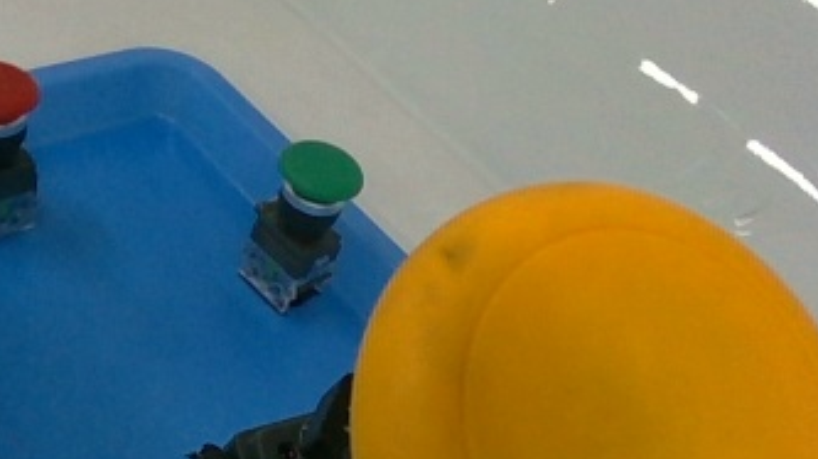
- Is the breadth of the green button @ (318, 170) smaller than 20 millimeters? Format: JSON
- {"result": false}
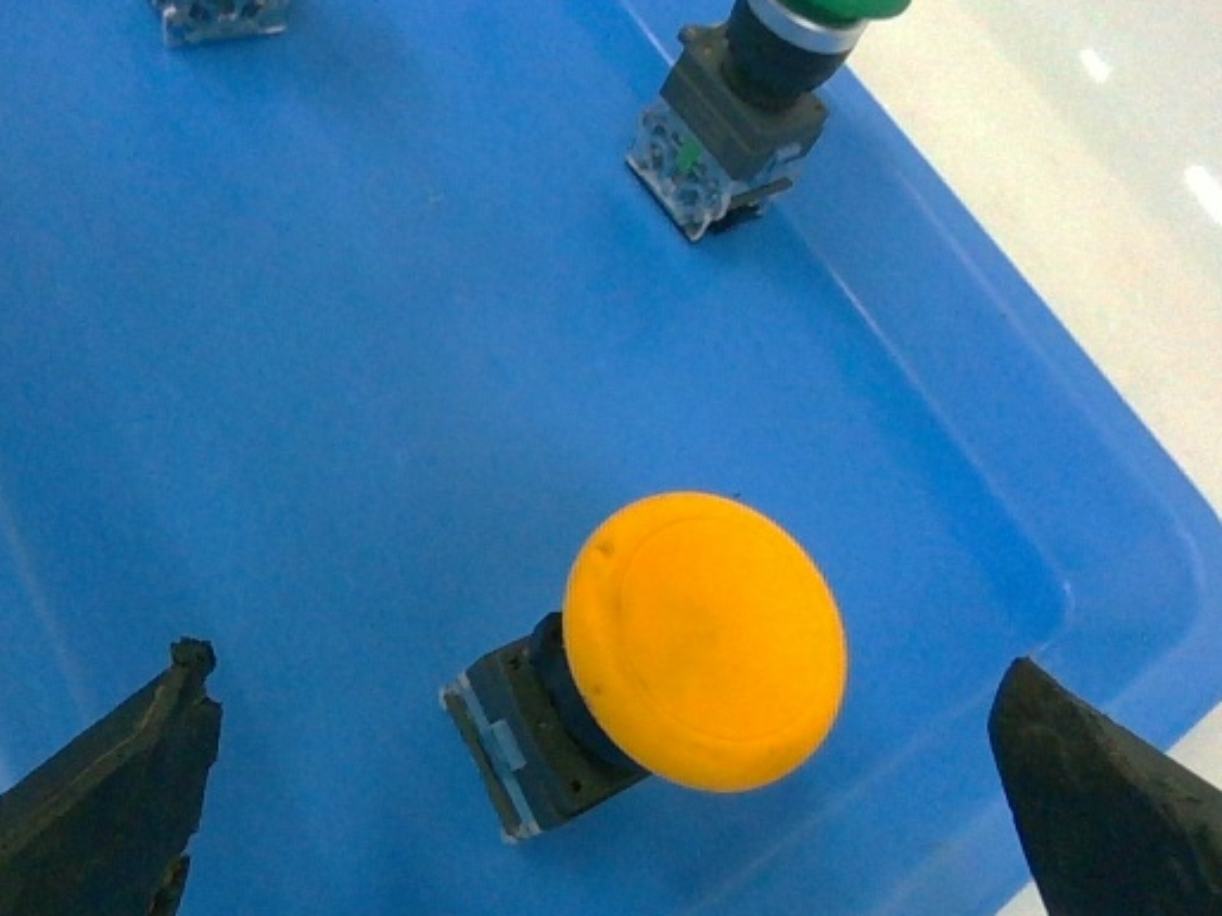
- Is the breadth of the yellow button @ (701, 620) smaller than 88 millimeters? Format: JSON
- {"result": true}
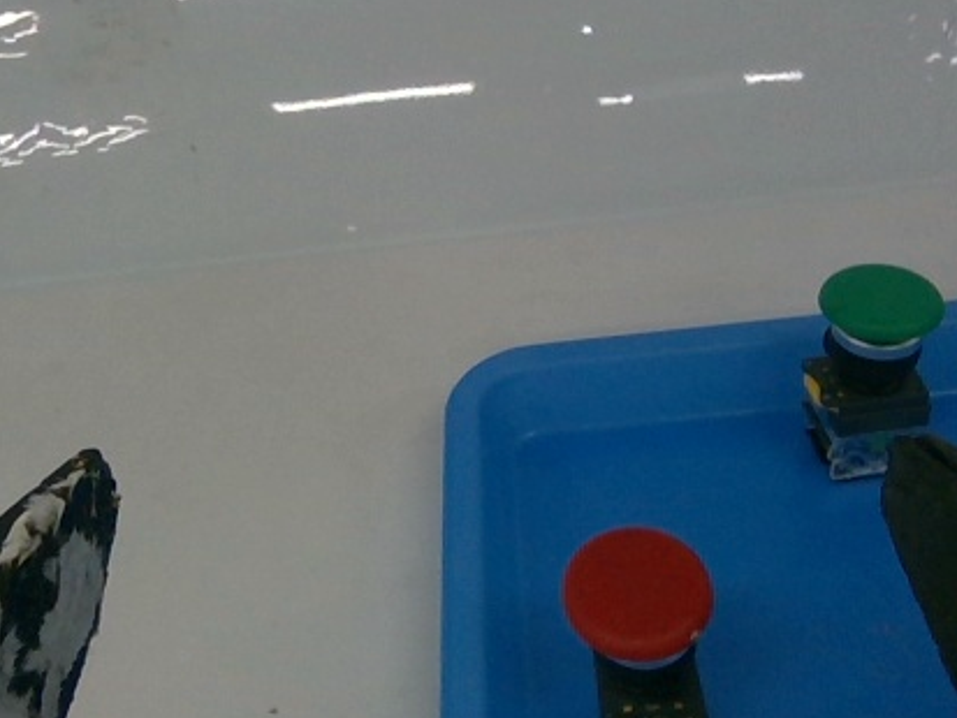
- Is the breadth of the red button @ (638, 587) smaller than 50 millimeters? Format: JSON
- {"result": true}
